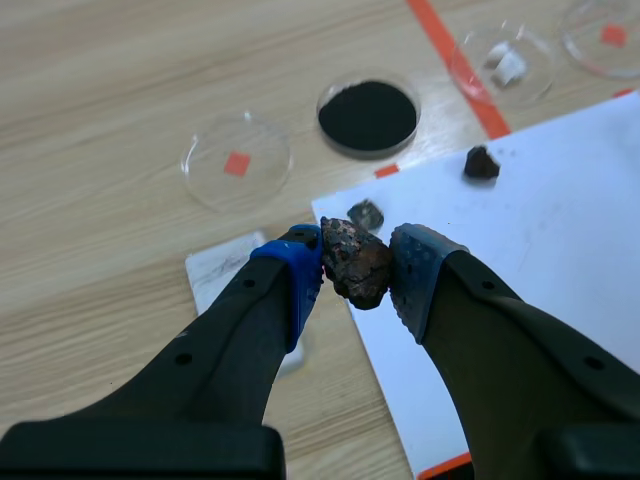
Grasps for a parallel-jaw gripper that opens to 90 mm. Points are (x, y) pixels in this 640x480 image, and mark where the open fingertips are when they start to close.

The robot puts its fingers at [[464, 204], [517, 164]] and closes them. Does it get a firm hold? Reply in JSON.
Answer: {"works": false, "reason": "slips"}

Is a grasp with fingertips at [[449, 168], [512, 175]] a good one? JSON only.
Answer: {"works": true}

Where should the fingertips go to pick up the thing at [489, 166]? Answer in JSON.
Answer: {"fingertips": [[461, 187], [494, 155]]}

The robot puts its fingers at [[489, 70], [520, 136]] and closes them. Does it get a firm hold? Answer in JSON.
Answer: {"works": false, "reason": "slips"}

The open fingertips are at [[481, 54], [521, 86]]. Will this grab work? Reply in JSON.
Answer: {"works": true}

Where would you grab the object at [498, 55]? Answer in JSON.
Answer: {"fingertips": [[482, 47], [523, 89]]}

